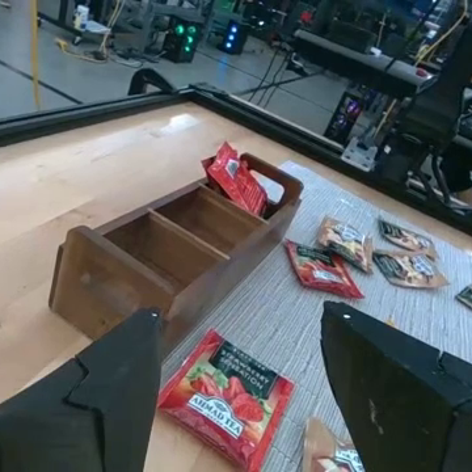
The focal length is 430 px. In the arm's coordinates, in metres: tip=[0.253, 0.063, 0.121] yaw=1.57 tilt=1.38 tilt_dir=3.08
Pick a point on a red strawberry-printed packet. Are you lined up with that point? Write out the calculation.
Red strawberry-printed packet: pixel (226, 392)
Where the gripper would land if lowered straight down: below the image
Error right in the image ≈ 0.049 m
Error up in the image ≈ 0.084 m
Image right, in the arm's axes = (cos(yaw), sin(yaw)) = (cos(1.57), sin(1.57)) = (0.001, 1.000)
Image up, in the arm's axes = (-sin(yaw), cos(yaw)) = (-1.000, 0.001)
Move = error right * image right + error up * image up = 0.049 * (0.001, 1.000) + 0.084 * (-1.000, 0.001) = (-0.084, 0.049) m
New position = tip + move = (0.253, 0.063) + (-0.084, 0.049) = (0.169, 0.112) m
Distance to move = sqrt((-0.084)^2 + 0.049^2) = 0.097 m
Lined up (within 0.02 m)? 0.097 >= 0.02, so no
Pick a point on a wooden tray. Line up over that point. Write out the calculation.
Wooden tray: pixel (168, 249)
Where the gripper would land if lowered straight down: below the image
Error right in the image ≈ -0.002 m
Error up in the image ≈ 0.171 m
Image right, in the arm's axes = (cos(yaw), sin(yaw)) = (cos(1.57), sin(1.57)) = (0.001, 1.000)
Image up, in the arm's axes = (-sin(yaw), cos(yaw)) = (-1.000, 0.001)
Move = error right * image right + error up * image up = -0.002 * (0.001, 1.000) + 0.171 * (-1.000, 0.001) = (-0.171, -0.002) m
New position = tip + move = (0.253, 0.063) + (-0.171, -0.002) = (0.082, 0.061) m
Distance to move = sqrt((-0.171)^2 + (-0.002)^2) = 0.171 m
Lined up already (within 0.02 m)? 0.171 >= 0.02, so no
